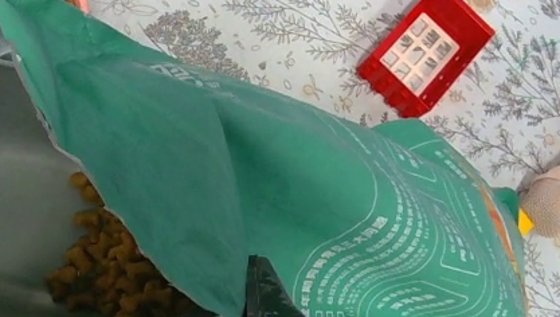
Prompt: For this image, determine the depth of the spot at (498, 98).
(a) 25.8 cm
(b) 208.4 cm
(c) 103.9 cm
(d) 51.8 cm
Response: (d)

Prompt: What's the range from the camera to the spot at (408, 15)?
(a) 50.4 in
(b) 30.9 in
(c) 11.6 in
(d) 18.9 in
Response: (d)

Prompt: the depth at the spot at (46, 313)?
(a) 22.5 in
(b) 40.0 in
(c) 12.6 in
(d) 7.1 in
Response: (d)

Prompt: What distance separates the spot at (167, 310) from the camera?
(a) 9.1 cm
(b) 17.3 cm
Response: (b)

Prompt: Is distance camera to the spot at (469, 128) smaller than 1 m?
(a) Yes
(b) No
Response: (a)

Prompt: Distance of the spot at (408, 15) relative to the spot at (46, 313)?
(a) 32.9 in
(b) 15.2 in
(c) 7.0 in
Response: (b)

